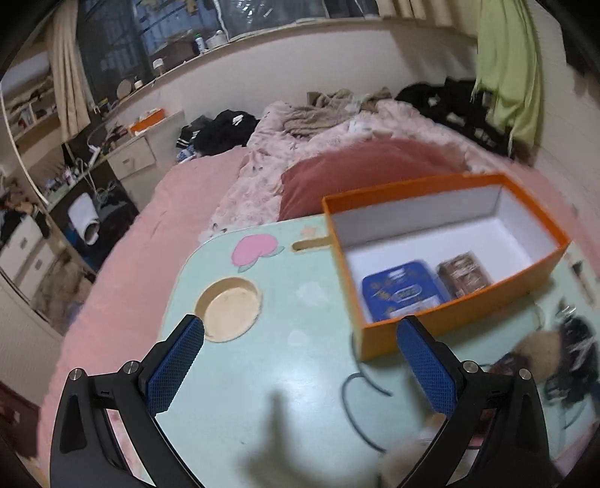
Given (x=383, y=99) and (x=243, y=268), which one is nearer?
(x=243, y=268)

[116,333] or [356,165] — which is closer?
[356,165]

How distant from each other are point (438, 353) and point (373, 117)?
0.606 metres

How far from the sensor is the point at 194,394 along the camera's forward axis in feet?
0.537

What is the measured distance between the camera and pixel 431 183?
7.87 inches

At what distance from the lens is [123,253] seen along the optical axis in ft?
2.109

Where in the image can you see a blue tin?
[401, 291]

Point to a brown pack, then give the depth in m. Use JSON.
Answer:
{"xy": [463, 274], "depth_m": 0.168}

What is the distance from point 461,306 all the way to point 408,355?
6.8 cm

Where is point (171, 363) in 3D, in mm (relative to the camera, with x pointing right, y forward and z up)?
(-49, 73, -44)

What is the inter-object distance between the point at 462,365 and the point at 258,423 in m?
0.152

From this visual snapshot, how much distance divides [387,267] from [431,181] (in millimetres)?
100

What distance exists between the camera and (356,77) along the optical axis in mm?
917

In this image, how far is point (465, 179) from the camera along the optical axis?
0.193m

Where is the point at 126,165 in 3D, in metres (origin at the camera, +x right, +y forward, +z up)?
(-0.940, 0.954, 0.472)

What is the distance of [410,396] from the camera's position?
131 mm

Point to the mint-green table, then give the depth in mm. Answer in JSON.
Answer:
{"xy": [285, 375], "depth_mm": 167}

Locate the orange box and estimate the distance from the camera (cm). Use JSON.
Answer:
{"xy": [448, 326], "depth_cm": 14.2}

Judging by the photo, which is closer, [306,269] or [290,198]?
[306,269]

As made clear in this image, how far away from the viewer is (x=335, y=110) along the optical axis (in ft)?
2.950

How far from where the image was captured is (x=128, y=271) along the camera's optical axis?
1.848 ft
